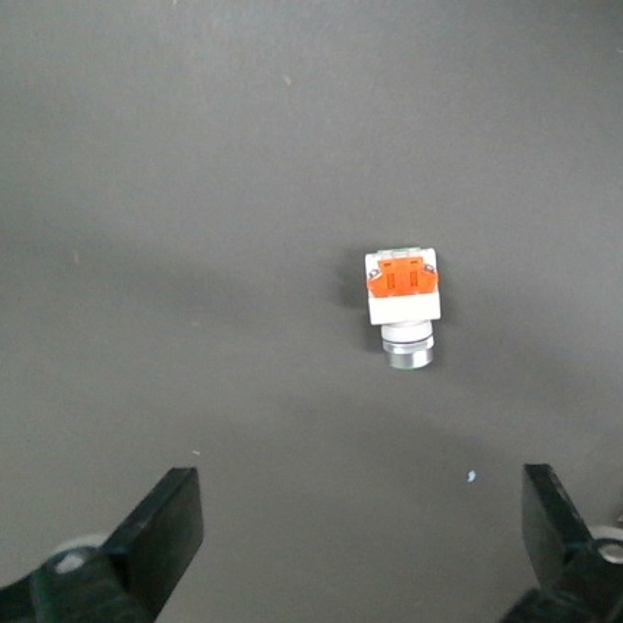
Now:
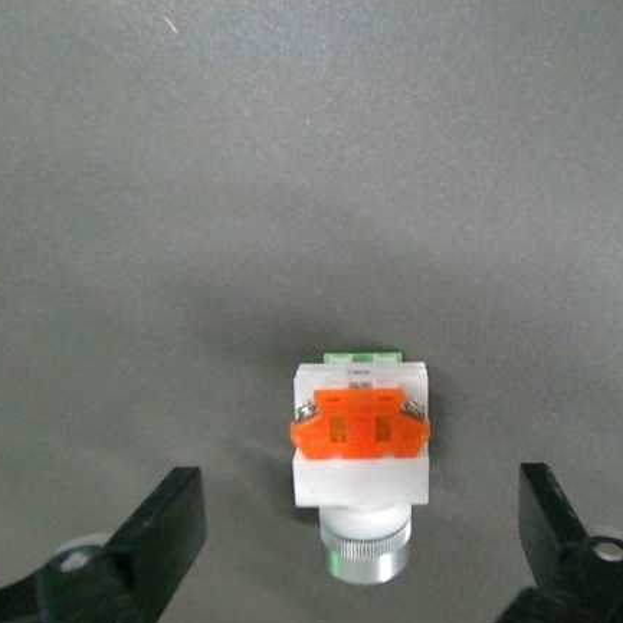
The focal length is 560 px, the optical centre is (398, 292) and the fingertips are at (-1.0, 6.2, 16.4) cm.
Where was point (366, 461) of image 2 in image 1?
[406, 296]
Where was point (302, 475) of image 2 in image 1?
[374, 306]
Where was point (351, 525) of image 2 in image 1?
[399, 335]
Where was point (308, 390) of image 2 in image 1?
[373, 263]
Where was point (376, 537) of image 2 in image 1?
[413, 340]
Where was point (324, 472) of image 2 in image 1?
[385, 304]
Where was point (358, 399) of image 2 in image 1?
[400, 263]
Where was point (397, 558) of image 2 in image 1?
[425, 355]
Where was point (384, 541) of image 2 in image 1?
[418, 343]
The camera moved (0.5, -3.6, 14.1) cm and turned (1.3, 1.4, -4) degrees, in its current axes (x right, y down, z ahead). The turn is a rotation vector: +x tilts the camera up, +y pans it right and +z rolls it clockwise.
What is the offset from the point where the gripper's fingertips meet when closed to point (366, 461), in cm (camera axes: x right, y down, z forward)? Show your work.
Match in image 1: (406, 296)
Lens distortion: small
With the camera's turn undone = (406, 296) rotated by (-1.3, -1.4, 4) degrees = (392, 309)
Parallax in y = 309 - 461 = -152 px
Pixels from centre = 309 - 292 = 17 px
Depth = (focal length × move down - pixels from centre × move ahead) / parallax = (560 × (-3.6) - 17 × 14.1) / (-152) = (-2016 - 239.7) / (-152) = -2255.7 / (-152) = 14.8 cm
Right of the camera = (x - centre x) × depth / focal length = (366 - 398) × 14.8 / 560 = -0.8 cm
Down from the camera = (y - centre y) × depth / focal length = (461 - 292) × 14.8 / 560 = 4.5 cm
Offset = (right, down, depth) - fingertips = (-0.8, 4.5, 14.8) - (-1.0, 6.2, 16.4) = (0.2, -1.7, -1.6) cm
Is that point where the fingertips would close? no
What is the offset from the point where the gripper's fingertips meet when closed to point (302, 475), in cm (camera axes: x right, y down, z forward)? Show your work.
Match in image 1: (374, 306)
Lens distortion: small
With the camera's turn undone = (374, 306) rotated by (-1.3, -1.4, 4) degrees = (359, 317)
Parallax in y = 317 - 475 = -158 px
Pixels from centre = 317 - 292 = 25 px
Depth = (focal length × move down - pixels from centre × move ahead) / parallax = (560 × (-3.6) - 25 × 14.1) / (-158) = (-2016 - 352.5) / (-158) = -2368.5 / (-158) = 15.0 cm
Right of the camera = (x - centre x) × depth / focal length = (302 - 398) × 15.0 / 560 = -2.6 cm
Down from the camera = (y - centre y) × depth / focal length = (475 - 292) × 15.0 / 560 = 4.9 cm
Offset = (right, down, depth) - fingertips = (-2.6, 4.9, 15.0) - (-1.0, 6.2, 16.4) = (-1.6, -1.3, -1.4) cm
Is that point where the fingertips would close? maybe
